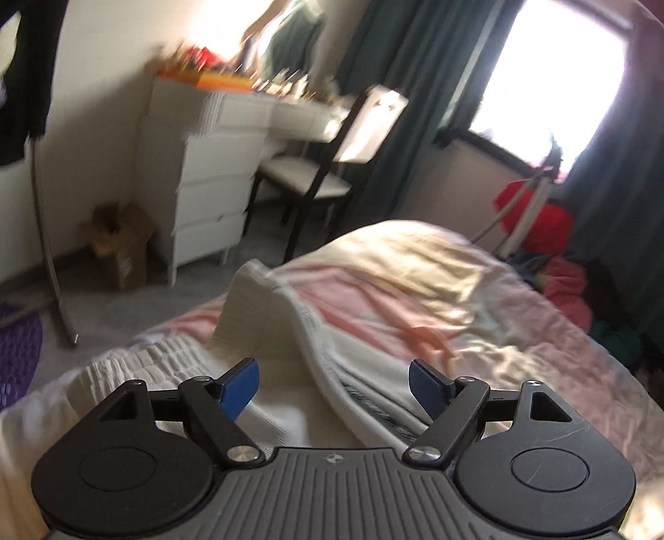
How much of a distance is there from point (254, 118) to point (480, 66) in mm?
1428

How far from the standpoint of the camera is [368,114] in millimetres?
1139

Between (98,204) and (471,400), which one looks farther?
(98,204)

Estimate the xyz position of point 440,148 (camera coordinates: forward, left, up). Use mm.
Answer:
(1632, -634, 826)

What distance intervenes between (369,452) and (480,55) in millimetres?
2108

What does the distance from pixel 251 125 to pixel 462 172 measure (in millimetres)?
1224

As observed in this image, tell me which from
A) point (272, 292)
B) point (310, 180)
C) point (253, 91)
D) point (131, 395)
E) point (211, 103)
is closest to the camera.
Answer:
point (131, 395)

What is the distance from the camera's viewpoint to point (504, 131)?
1.468m

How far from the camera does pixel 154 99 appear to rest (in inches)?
34.36

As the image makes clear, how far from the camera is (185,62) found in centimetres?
82.4

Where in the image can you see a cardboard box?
(120,245)

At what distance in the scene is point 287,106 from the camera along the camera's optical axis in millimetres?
1082

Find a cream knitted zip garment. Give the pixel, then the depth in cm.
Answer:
(281, 331), 25.1 cm

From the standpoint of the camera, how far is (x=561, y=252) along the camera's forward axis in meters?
1.168

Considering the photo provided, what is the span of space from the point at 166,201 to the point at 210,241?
28.0cm

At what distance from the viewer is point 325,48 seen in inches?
57.27

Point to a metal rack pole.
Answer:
(45, 245)

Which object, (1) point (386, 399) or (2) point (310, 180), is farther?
(2) point (310, 180)

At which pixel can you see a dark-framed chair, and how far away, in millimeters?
(327, 164), 1244 millimeters

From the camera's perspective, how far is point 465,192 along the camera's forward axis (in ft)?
5.401

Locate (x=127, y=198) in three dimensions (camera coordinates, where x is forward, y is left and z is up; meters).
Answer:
(1.130, 0.920, 0.401)

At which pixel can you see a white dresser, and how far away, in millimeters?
(208, 187), 1035 millimeters

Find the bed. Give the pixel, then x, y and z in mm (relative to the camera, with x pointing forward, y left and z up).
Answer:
(415, 270), at (515, -140, 29)
